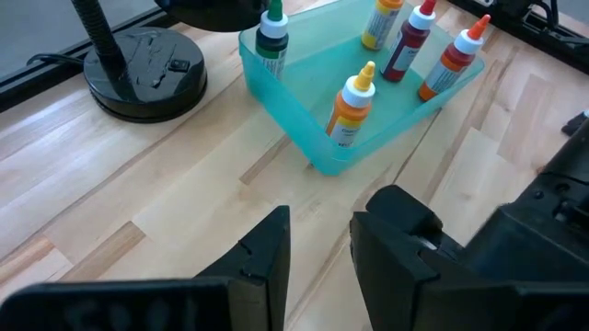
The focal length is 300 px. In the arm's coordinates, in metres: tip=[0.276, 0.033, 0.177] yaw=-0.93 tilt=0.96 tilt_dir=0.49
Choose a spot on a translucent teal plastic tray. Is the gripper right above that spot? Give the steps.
Translucent teal plastic tray: pixel (304, 138)
Going straight down, the gripper lands at: (264, 304)
Gap right in the image ~ 0.026 m
Gap up in the image ~ 0.155 m
Image right, in the arm's axes = (cos(yaw), sin(yaw)) = (cos(-0.93), sin(-0.93)) = (0.598, -0.802)
Image up, in the arm's axes = (-sin(yaw), cos(yaw)) = (0.802, 0.598)
Move = gap right * image right + gap up * image up = 0.026 * (0.598, -0.802) + 0.155 * (0.802, 0.598) = (0.140, 0.072) m
Goal = tip + move = (0.276, 0.033) + (0.140, 0.072) = (0.416, 0.105) m
Distance to move = sqrt(0.140**2 + 0.072**2) = 0.157 m
Lined up (within 0.02 m)? 0.157 >= 0.02, so no
